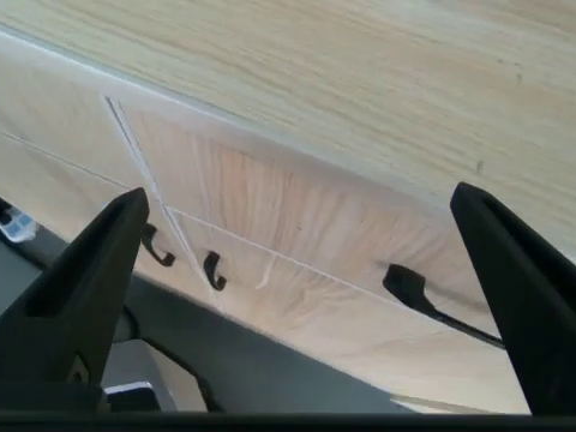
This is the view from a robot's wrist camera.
From the viewpoint of this photo, the handle seen at (425,300) is 234 millimetres away.
Measured from the camera, the spot at (545,330) is 81 millimetres away.
In camera coordinates, the spot at (103,323) has a depth of 86 millimetres.
The vector from the handle seen at (425,300) to the spot at (552,42) has a length of 151 millimetres.
Comparing the spot at (5,46) and the spot at (45,365), the more distant object is the spot at (5,46).
Looking through the camera, the spot at (29,100) is about 209 millimetres away.
Seen from the camera, the spot at (173,178) lies at a depth of 235 millimetres.
